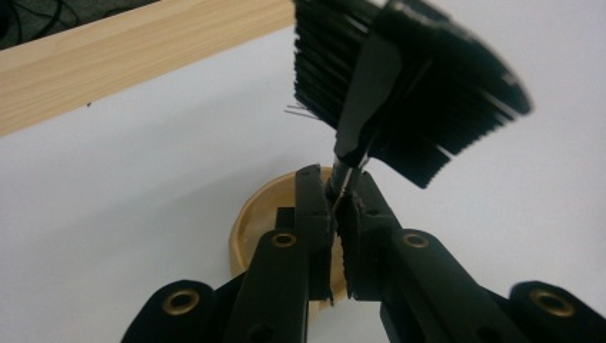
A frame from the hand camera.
Operator: Is the spot at column 488, row 27 at a shallower depth than the spot at column 222, row 185? True or false?
Robot: false
Operator: Between the wooden strip at column 107, row 65 and the spot at column 105, row 149, what's the distance (meters)? Leave out the unit. Not visible? Then just say "unknown".
Robot: 0.097
Operator: What depth would a depth sensor at the camera report for the spot at column 65, row 190 (meters)? Leave out the unit.
Robot: 0.219
